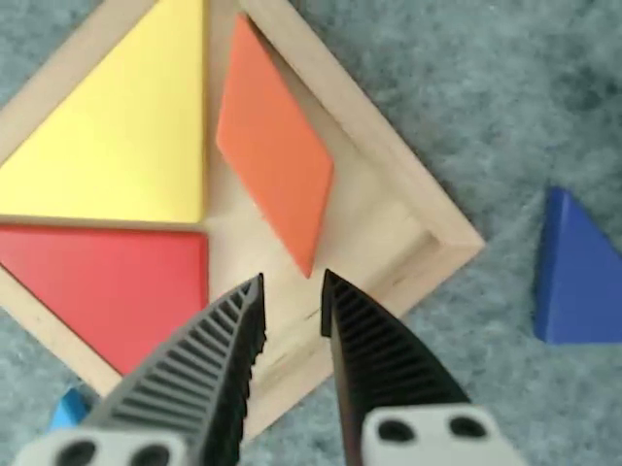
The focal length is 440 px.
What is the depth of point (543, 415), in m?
0.150
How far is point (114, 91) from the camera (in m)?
0.118
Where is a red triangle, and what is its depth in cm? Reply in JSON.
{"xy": [107, 282], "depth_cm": 13.0}
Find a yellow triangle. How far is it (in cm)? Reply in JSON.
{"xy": [127, 137], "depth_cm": 12.1}
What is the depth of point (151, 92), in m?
0.118
